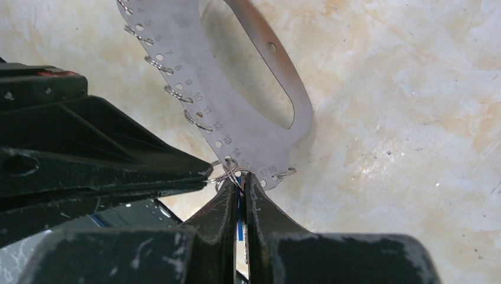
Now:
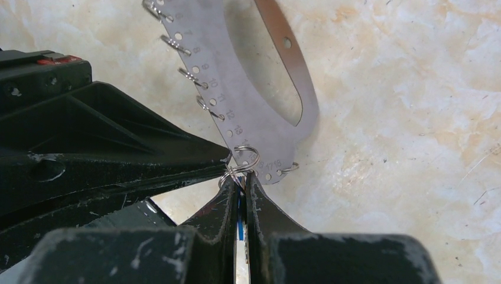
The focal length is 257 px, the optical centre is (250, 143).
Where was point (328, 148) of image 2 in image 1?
[329, 144]
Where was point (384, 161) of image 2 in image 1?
[389, 153]
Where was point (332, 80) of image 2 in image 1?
[327, 75]
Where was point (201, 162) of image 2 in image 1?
moved
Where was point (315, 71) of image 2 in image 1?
[308, 67]
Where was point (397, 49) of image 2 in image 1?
[393, 36]
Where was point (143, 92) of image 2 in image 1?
[146, 104]
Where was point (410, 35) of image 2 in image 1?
[405, 20]
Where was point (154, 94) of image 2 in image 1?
[157, 105]
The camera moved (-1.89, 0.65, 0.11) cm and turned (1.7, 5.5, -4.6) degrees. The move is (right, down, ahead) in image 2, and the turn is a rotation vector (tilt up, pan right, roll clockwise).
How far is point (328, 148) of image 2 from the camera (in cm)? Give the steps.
In image 1: (329, 144)
Lens distortion: small
Without the rotation = (329, 144) rotated by (-1.7, -5.5, 4.6) degrees = (302, 157)
Disparity in x = 302 - 328 = -26 px
Pixels from centre = 302 - 250 = 52 px
Depth = (focal length * move right - pixels from centre * move ahead) / disparity = (257 * (-1.89) - 52 * 0.11) / (-26) = (-485.73 - 5.72) / (-26) = -491.45 / (-26) = 18.9 cm
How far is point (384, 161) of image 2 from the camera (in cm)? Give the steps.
In image 1: (389, 153)
Lens distortion: small
Without the rotation = (389, 153) rotated by (-1.7, -5.5, 4.6) degrees = (357, 170)
Disparity in x = 357 - 384 = -27 px
Pixels from centre = 357 - 250 = 107 px
Depth = (focal length * move right - pixels from centre * move ahead) / disparity = (257 * (-1.89) - 107 * 0.11) / (-27) = (-485.73 - 11.77) / (-27) = -497.5 / (-27) = 18.4 cm
